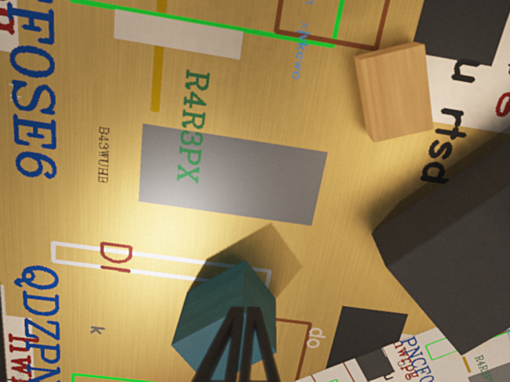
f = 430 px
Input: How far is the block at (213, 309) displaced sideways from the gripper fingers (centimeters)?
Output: From here, 2.6 cm to the left.
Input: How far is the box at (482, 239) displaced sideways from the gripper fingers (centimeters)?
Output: From here, 10.8 cm to the right.
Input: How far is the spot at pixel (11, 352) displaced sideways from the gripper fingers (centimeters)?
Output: From here, 16.2 cm to the left.
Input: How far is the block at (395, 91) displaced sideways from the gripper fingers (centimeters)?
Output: From here, 6.3 cm to the right.
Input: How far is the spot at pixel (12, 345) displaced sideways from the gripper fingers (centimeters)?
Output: From here, 15.9 cm to the left.
